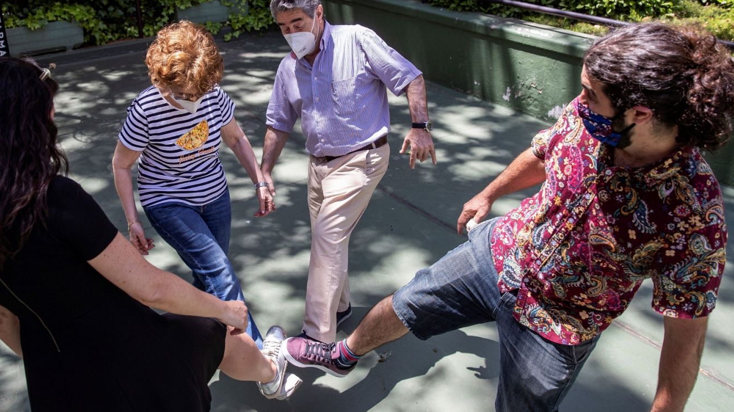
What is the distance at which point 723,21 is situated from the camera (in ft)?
20.6

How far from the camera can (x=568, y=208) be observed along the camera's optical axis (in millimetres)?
2073

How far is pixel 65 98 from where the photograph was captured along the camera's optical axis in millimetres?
6668

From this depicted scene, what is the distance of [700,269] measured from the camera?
1829mm

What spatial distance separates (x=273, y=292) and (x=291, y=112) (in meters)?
1.03

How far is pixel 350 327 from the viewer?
140 inches

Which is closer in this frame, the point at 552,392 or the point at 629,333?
the point at 552,392

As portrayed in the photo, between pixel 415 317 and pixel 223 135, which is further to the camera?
pixel 223 135

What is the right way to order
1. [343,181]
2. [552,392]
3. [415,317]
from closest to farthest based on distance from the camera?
[552,392] → [415,317] → [343,181]

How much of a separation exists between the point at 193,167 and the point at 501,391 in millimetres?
1559

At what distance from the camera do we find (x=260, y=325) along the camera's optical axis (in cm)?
357

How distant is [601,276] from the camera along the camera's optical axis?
2.05 m

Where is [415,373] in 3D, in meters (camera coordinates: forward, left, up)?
(3.24, -0.22, -0.77)

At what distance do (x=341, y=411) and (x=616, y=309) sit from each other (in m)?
1.35

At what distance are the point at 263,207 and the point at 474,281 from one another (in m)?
1.20

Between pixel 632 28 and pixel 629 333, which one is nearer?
pixel 632 28

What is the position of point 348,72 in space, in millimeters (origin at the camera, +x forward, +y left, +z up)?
(3193, 84, 611)

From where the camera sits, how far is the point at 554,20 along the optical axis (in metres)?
6.38

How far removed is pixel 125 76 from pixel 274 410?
5282 millimetres

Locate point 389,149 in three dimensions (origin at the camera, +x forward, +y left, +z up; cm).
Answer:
(334, -10, 27)

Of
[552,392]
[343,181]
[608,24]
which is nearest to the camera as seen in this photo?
[552,392]

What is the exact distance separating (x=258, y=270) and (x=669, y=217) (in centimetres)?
261

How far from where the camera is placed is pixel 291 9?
312 cm
